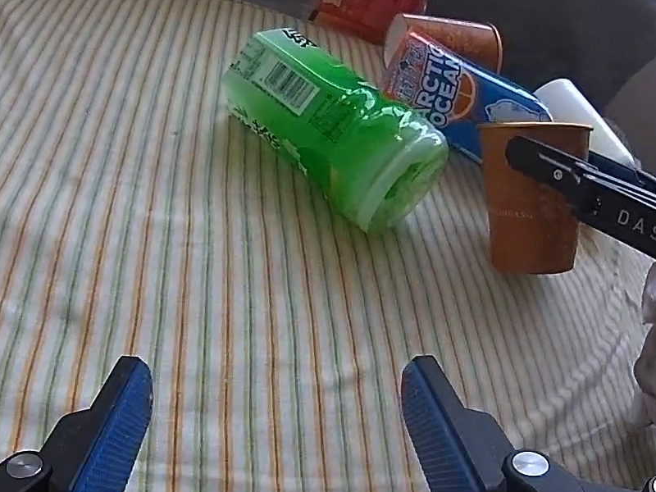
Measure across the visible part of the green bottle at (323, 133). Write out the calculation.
Physical size ≈ 5.7 cm
Endpoints: (299, 167), (363, 80)
Size in pixels = √((363 - 299)² + (167 - 80)²) = 108 px
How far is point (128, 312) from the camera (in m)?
0.194
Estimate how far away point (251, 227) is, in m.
0.244
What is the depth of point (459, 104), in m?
0.317
